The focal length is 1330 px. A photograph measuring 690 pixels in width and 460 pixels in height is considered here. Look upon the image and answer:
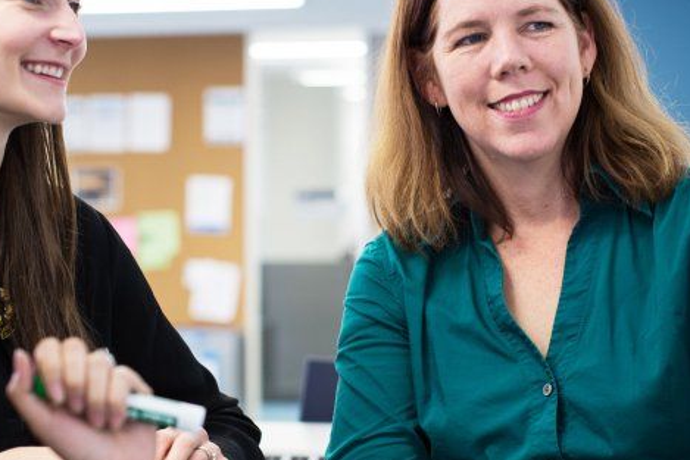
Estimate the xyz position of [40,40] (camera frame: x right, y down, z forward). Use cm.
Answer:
(-41, -25, 178)

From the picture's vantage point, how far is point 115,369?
114 centimetres

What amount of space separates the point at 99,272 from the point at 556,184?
2.16ft

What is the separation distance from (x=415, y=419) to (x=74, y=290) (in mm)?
510

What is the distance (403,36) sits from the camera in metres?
1.82

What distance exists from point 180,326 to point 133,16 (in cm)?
208

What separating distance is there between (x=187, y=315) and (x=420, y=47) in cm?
713

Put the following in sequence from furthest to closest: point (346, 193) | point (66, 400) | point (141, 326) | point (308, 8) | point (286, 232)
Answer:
point (286, 232) > point (346, 193) > point (308, 8) > point (141, 326) > point (66, 400)

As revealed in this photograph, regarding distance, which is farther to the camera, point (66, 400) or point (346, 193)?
point (346, 193)

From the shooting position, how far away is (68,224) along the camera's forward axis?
1.87 meters

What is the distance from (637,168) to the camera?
1.65 meters

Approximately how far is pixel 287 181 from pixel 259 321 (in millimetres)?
5044

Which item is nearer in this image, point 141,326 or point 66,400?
point 66,400

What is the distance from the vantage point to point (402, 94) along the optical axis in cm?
186

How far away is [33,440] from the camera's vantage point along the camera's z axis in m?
1.77

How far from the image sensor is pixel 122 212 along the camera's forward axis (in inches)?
352

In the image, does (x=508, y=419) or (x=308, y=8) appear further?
(x=308, y=8)

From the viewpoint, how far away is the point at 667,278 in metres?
1.55

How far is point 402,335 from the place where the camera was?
170cm

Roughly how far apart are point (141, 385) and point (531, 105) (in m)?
0.73

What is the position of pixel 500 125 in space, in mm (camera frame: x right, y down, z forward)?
(198, -132, 1677)

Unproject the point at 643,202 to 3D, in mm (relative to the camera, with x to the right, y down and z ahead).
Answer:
(369, -35, 1635)

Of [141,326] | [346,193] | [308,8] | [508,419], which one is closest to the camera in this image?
[508,419]
